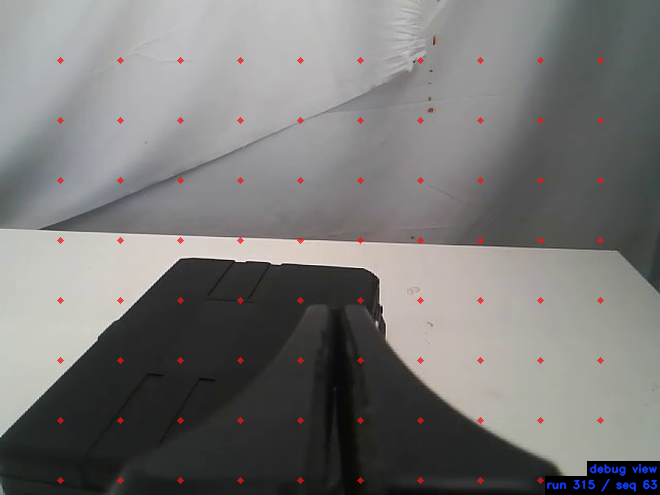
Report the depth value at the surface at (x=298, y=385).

8.0 centimetres.

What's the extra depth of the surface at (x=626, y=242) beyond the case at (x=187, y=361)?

62.6 centimetres.

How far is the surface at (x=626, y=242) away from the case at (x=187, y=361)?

93.3 centimetres.

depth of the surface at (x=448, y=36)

88.6 centimetres.

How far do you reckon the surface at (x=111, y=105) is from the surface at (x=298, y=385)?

98.2 centimetres.

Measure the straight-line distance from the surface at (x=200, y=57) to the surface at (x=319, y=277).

57.6 centimetres.

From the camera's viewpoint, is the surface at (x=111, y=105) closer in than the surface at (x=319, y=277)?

No.

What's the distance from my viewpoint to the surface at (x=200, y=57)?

90.5 centimetres.

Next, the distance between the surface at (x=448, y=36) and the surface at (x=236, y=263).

59.3 centimetres.

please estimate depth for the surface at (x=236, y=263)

53.2 centimetres.

